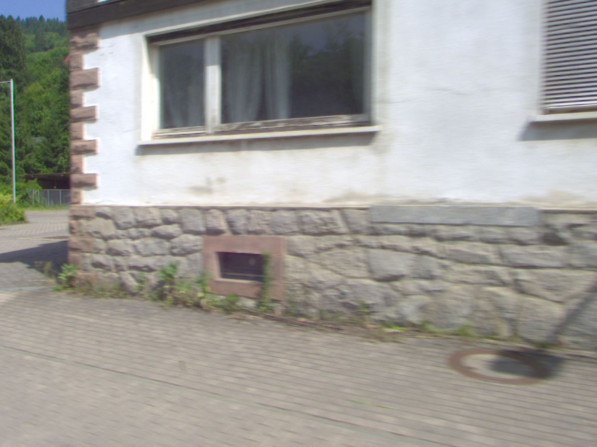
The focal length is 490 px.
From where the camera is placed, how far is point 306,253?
5.42m

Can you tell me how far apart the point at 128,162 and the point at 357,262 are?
332 cm

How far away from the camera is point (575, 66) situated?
15.3 ft

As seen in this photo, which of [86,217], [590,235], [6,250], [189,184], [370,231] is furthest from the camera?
[6,250]

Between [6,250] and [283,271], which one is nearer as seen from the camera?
[283,271]

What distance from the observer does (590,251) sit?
4547 millimetres

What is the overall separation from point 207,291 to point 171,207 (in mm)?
1161

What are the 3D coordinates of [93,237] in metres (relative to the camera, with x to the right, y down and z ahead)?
(-2.86, 0.19, 6.53)

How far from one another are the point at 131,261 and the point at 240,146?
212cm

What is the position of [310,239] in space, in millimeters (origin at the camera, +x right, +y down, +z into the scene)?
(118, 165, 5421)

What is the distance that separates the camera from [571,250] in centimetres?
459

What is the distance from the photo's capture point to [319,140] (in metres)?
5.37

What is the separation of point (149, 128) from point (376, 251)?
10.9 ft

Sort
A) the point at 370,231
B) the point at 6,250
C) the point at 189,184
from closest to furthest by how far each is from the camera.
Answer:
the point at 370,231, the point at 189,184, the point at 6,250

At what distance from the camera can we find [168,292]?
6057 millimetres

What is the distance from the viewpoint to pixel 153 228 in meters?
6.17

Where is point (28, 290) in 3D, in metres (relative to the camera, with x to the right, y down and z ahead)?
(-3.99, 0.95, 6.85)

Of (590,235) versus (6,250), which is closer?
(590,235)

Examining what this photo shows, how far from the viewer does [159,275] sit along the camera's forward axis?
20.2ft

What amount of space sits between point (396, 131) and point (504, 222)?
1.30m

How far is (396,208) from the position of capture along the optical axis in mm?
5092

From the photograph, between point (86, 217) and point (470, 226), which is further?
point (86, 217)

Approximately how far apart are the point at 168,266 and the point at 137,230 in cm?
66
